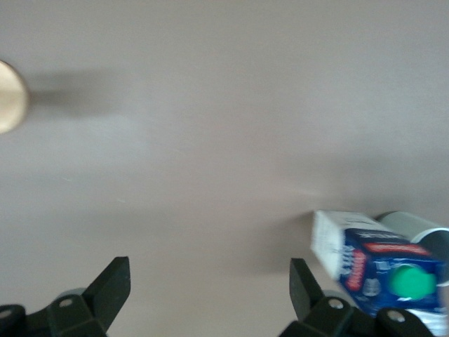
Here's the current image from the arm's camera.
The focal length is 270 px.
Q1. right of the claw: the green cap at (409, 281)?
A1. yes

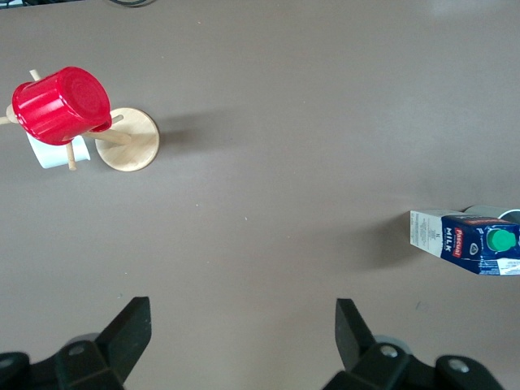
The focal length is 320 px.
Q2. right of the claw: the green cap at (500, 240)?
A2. yes

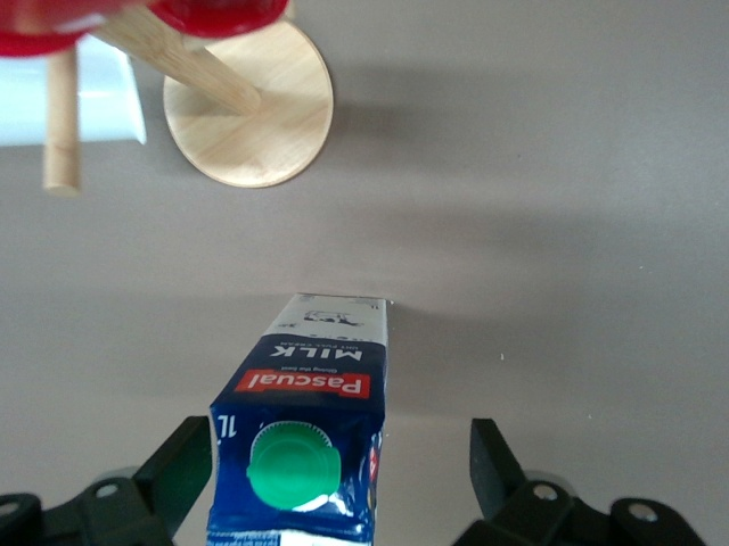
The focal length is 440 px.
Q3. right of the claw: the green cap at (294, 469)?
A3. no

